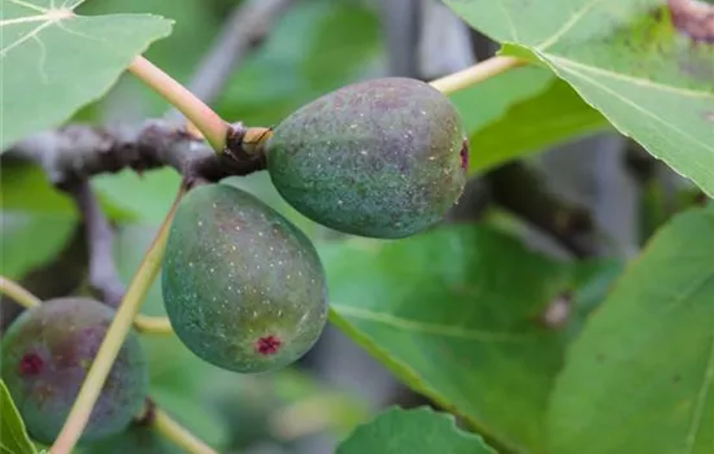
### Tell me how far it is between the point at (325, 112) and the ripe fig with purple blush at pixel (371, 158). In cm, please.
1.8 centimeters

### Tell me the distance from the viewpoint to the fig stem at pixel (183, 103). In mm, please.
453 millimeters

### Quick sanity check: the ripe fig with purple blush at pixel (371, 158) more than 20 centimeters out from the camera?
yes

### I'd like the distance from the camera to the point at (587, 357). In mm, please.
570 millimeters

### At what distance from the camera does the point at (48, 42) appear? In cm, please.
43.8 centimeters

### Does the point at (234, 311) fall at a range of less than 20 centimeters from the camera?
no

